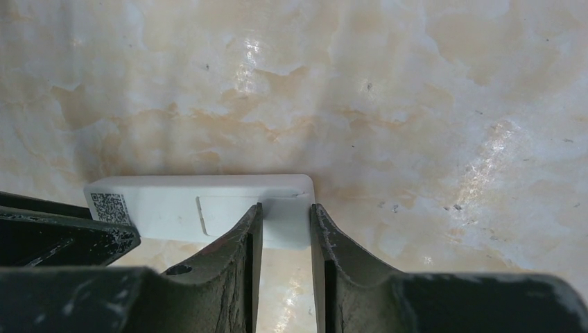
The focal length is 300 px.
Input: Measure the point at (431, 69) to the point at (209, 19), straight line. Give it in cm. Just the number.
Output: 11.0
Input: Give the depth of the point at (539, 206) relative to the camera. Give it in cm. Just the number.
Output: 13.0
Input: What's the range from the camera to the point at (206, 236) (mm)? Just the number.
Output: 169
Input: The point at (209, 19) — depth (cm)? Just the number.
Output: 15.2
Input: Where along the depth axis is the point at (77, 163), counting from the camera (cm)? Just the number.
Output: 21.4
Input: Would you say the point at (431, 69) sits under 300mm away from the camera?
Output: yes
